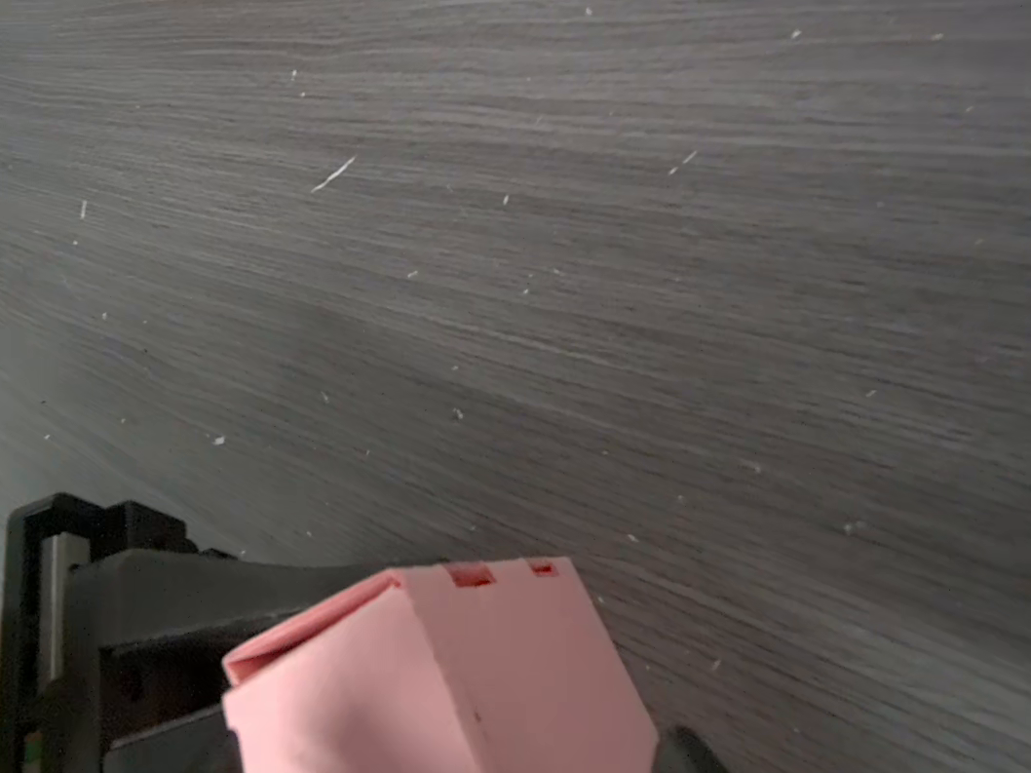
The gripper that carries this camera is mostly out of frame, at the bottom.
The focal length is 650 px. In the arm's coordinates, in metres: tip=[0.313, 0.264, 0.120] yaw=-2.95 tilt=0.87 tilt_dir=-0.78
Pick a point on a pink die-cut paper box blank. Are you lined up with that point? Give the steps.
Pink die-cut paper box blank: at (439, 720)
Where the gripper would land if lowered straight down: (475, 747)
Gap right in the image ≈ -0.006 m
Gap up in the image ≈ 0.003 m
Image right, in the arm's axes = (cos(yaw), sin(yaw)) = (cos(-2.95), sin(-2.95)) = (-0.982, -0.190)
Image up, in the arm's axes = (-sin(yaw), cos(yaw)) = (0.190, -0.982)
Move = gap right · image right + gap up · image up = -0.006 · (-0.982, -0.190) + 0.003 · (0.190, -0.982) = (0.006, -0.002) m
New position = tip + move = (0.313, 0.264) + (0.006, -0.002) = (0.319, 0.262) m
Length of the move = √(0.006² + (-0.002)²) = 0.006 m
Lined up (within 0.02 m)? 0.006 < 0.02, so yes
